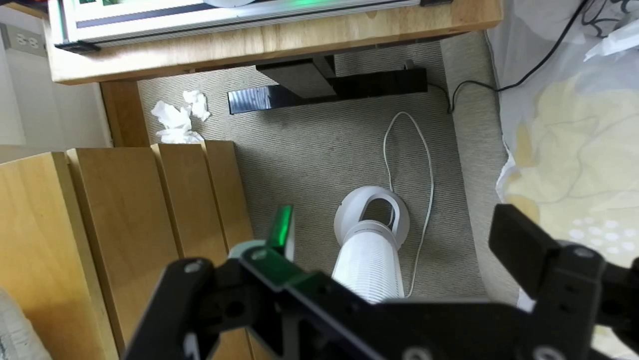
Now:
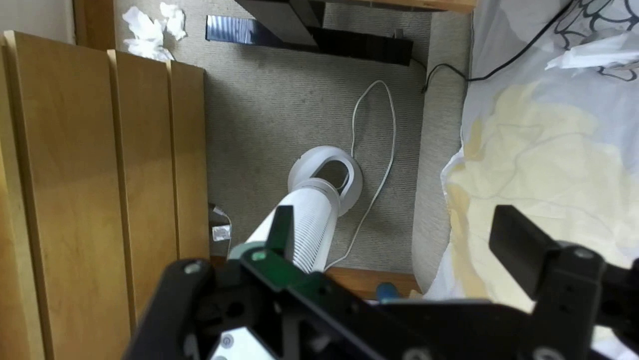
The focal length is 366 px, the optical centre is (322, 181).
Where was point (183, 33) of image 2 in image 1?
[208, 113]
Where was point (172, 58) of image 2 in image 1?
[202, 138]
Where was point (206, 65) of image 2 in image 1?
[234, 137]
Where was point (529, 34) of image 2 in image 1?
[555, 32]
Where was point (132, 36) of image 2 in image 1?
[162, 127]
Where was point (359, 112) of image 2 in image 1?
[389, 146]
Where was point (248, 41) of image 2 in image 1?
[269, 106]
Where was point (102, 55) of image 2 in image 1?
[148, 150]
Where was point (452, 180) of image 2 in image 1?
[510, 191]
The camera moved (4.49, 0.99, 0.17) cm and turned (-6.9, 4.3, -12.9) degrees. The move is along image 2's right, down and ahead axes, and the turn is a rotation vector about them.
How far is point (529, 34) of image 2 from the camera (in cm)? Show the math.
Same point in image 1: (555, 32)
Lens distortion: small
Without the rotation = (555, 32) rotated by (6.9, -4.3, 12.9) degrees = (560, 41)
Shift in x = 560 - 529 = 31 px
Pixels from centre = 560 - 322 = 238 px
Depth = (focal length · move right - pixels from centre · move ahead) / shift = (366 · 4.49 - 238 · 0.17) / 31 = (1643.34 - 40.46) / 31 = 1602.88 / 31 = 51.7 cm
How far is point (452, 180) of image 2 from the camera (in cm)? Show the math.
Same point in image 1: (510, 191)
Lens distortion: small
Without the rotation = (510, 191) rotated by (6.9, -4.3, 12.9) degrees = (474, 185)
Shift in x = 474 - 452 = 22 px
Pixels from centre = 474 - 322 = 152 px
Depth = (focal length · move right - pixels from centre · move ahead) / shift = (366 · 4.49 - 152 · 0.17) / 22 = (1643.34 - 25.84) / 22 = 1617.5 / 22 = 73.5 cm
